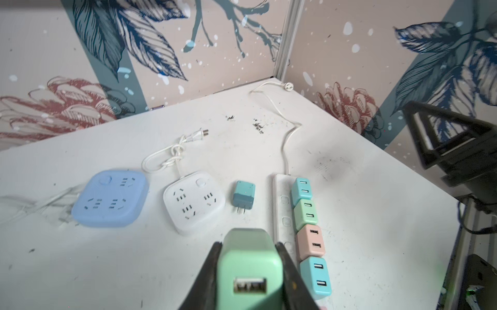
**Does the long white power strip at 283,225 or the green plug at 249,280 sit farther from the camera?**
The more distant is the long white power strip.

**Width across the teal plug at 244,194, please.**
Looks like 4.0 cm.

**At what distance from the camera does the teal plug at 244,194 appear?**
Around 34.7 cm.

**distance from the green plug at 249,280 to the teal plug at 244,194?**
roughly 28.3 cm

